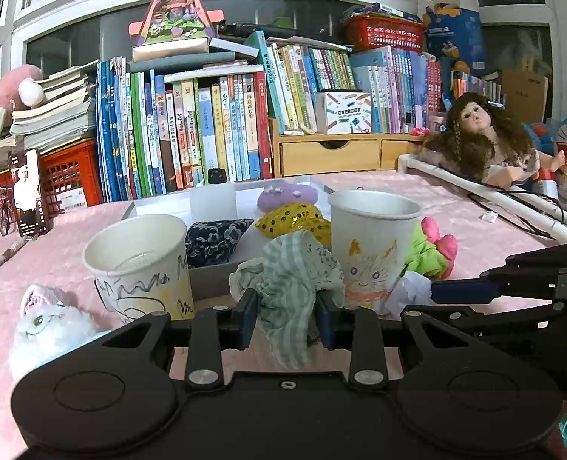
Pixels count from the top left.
**The green-striped cloth scrunchie near (290, 276) vs the grey box near (210, 280), which is nearer the lens?**
It looks like the green-striped cloth scrunchie is nearer.

**I want to know how far the doll near (478, 140) is from the camera.**
The doll near (478, 140) sits about 42.6 cm away.

**Please give distance of the green-striped cloth scrunchie near (290, 276) from the spot at pixel (97, 305).**
Best guess: 21.5 cm.

**Depth estimate for the spot at pixel (384, 59), please.**
I'd say 55.4 cm.

